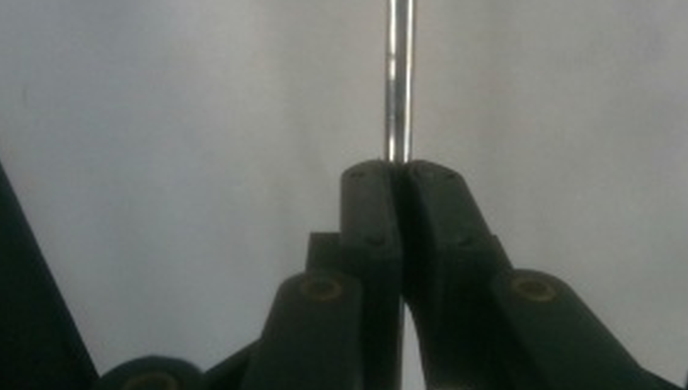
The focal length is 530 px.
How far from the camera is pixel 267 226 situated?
160 mm

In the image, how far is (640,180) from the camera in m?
0.165

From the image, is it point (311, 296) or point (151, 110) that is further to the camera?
point (151, 110)

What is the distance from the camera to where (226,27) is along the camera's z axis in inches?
6.04

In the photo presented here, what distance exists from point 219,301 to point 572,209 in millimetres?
113

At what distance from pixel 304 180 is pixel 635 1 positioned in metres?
0.117

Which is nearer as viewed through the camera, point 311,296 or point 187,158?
point 311,296

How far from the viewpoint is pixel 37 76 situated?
0.152 meters

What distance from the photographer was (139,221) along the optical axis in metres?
0.158

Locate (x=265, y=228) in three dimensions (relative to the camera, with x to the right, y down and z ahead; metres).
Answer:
(-0.024, 0.010, 0.160)

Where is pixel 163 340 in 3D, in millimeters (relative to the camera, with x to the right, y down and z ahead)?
(-54, 44, 162)

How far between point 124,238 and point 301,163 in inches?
2.25

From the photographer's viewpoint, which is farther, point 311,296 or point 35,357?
point 35,357

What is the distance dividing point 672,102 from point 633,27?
0.027m

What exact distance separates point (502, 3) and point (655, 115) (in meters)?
0.060

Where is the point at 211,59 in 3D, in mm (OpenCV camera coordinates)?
(-39, -40, 154)

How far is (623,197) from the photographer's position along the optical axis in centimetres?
16.5

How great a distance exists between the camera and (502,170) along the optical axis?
0.532 ft

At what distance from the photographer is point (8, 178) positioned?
154mm

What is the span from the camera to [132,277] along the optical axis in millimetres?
159

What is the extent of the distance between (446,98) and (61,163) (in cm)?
11.6
